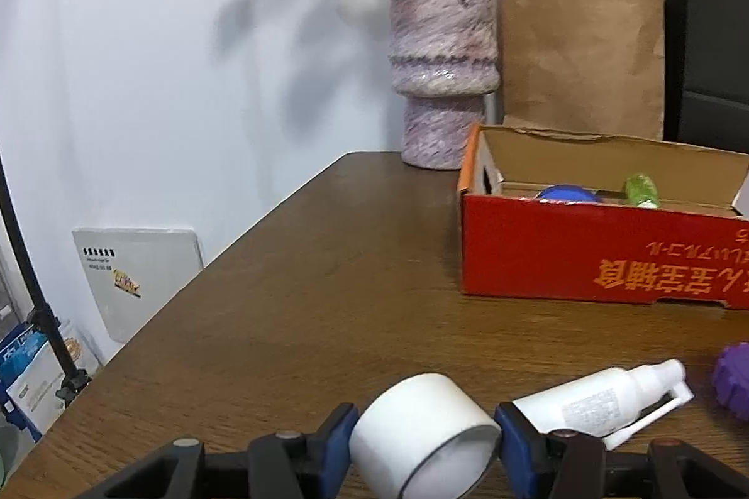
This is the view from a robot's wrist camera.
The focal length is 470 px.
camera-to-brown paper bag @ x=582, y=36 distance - 476 mm
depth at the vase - 461 mm
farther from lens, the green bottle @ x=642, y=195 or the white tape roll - The green bottle
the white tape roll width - 39 mm
